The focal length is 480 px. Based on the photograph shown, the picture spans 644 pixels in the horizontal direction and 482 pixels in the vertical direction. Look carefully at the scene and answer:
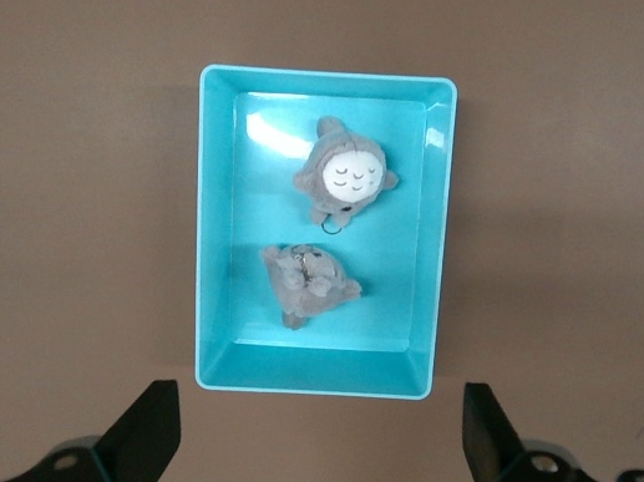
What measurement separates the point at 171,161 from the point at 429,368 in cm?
36.8

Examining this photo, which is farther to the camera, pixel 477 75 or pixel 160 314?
pixel 160 314

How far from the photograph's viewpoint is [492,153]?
0.547m

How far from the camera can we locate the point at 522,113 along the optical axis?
538mm

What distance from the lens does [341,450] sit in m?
0.616

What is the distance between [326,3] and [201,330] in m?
0.377

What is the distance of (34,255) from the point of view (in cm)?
59.1

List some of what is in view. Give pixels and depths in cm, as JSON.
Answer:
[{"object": "white belly", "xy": [348, 177], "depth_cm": 48.9}]

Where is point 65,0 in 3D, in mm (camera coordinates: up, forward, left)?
(266, 541, 283)

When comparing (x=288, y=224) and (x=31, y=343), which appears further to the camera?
(x=31, y=343)

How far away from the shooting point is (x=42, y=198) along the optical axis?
0.579m

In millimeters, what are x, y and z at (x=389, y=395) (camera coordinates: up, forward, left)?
(-160, 501, -70)

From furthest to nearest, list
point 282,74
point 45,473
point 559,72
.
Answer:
point 559,72 → point 282,74 → point 45,473

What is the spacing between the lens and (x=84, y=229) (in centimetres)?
58.3

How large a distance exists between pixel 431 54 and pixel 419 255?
0.230 metres

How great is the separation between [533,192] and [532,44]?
168mm

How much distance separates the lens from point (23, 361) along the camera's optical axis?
61.5 cm

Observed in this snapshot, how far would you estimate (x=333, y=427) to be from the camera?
0.612 metres
